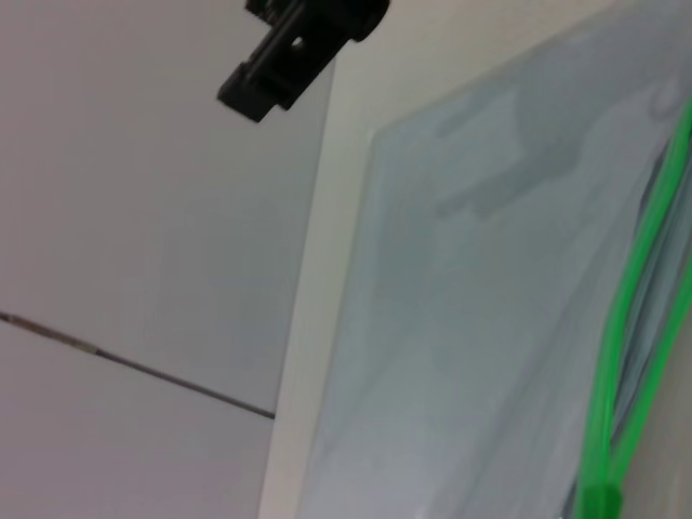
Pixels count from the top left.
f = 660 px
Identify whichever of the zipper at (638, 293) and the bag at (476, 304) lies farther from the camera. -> The bag is further.
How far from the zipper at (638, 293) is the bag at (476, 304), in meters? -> Roughly 0.080 m.
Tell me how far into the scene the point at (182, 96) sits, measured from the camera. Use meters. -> The depth is 0.440 m.
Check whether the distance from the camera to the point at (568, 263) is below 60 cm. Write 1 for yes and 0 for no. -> 1
